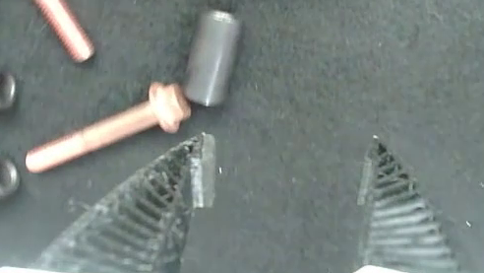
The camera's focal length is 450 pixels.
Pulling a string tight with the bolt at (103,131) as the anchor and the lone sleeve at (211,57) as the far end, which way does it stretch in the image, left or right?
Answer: right
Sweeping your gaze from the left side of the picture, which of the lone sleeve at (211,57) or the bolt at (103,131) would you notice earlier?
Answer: the bolt
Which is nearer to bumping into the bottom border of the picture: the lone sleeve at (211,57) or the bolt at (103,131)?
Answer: the bolt
